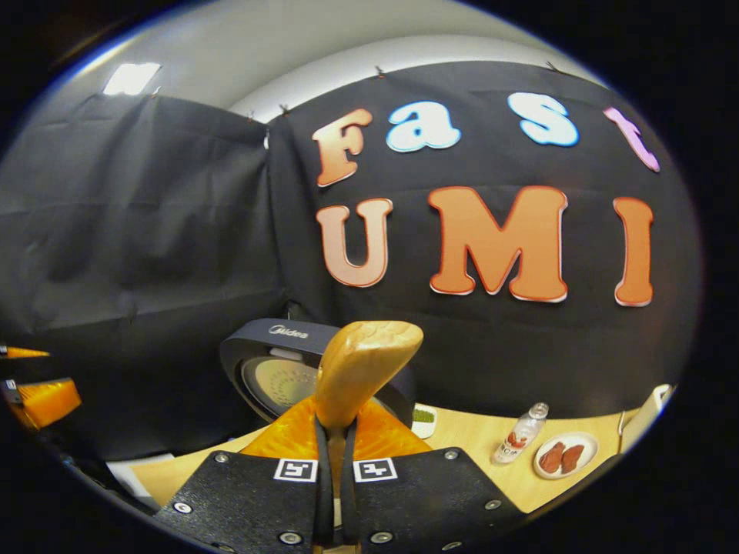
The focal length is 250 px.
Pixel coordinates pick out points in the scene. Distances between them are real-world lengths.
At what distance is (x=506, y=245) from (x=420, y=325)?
33.9cm

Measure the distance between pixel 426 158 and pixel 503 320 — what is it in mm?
526

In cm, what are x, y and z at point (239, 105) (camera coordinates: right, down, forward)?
(-70.0, -116.9, 95.6)

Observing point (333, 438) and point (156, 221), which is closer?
point (333, 438)

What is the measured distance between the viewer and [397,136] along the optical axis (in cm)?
63.6

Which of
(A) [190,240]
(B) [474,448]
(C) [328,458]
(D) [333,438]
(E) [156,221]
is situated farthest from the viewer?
(A) [190,240]

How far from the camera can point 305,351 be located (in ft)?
0.500

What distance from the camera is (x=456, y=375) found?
2.086 feet

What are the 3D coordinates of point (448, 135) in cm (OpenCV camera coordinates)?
(23.7, -44.1, 56.1)

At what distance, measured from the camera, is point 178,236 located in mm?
703

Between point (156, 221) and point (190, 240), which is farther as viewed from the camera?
point (190, 240)

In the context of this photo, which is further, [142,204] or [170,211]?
[170,211]

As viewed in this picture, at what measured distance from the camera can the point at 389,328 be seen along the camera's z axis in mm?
89

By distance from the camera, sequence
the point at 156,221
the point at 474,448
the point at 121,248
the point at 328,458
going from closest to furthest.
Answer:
the point at 328,458, the point at 474,448, the point at 121,248, the point at 156,221

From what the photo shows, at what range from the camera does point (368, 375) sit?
0.084m

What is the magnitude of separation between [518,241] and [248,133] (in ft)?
3.996

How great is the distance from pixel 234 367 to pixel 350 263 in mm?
599

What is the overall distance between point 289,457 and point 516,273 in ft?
2.033

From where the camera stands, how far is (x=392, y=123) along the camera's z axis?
632 mm

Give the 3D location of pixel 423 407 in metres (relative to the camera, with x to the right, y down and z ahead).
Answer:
(0.171, 0.419, 0.610)

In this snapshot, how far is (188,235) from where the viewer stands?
740mm

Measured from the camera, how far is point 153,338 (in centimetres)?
60.2

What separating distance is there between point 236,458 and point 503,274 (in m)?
0.633
